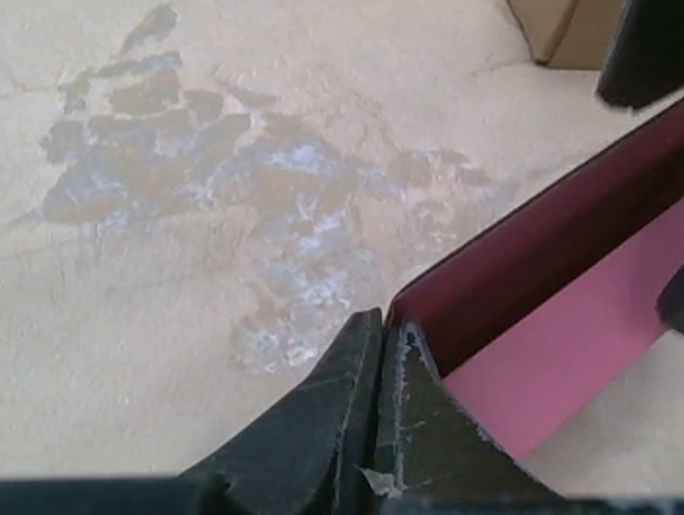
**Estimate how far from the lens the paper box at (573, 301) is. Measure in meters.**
Looks like 0.164 meters.

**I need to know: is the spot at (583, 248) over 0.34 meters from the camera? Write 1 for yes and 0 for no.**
0

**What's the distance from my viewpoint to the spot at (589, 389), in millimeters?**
159 millimeters, roughly.

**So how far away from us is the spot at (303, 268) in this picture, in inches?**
Its depth is about 10.5 inches.

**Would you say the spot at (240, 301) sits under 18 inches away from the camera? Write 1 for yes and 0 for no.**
1

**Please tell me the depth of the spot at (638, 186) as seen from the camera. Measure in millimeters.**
Estimated at 185 millimeters.

